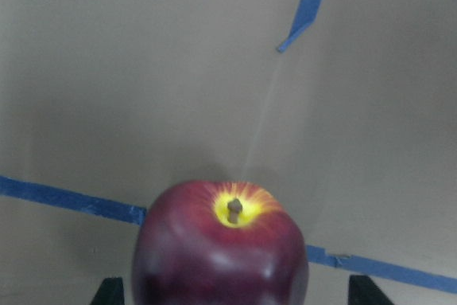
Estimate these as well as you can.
(1) How far are the tips of the gripper jaws from the apple at [221, 266] in centimetres?
Solution: Estimated at 1.6cm.
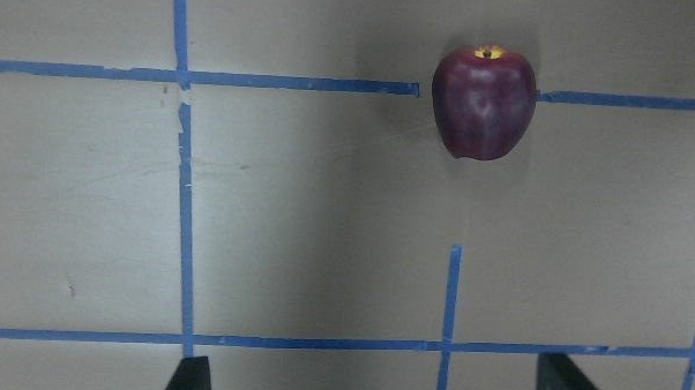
(2) How far are the tips of the gripper jaws from the apple at [483, 90] in centimetres?
Solution: Estimated at 26.9cm.
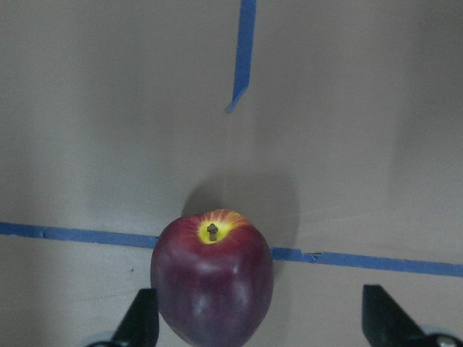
(3) How far are the tips of the gripper jaws from the apple at [213, 264] in centimetres?
Solution: Estimated at 3.3cm.
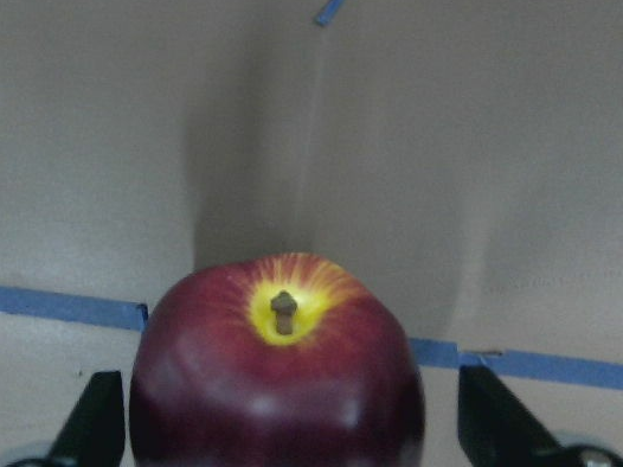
(4) How far are the tips of the gripper jaws from the apple at [271, 363] in centimetres?
Solution: Estimated at 4.5cm.
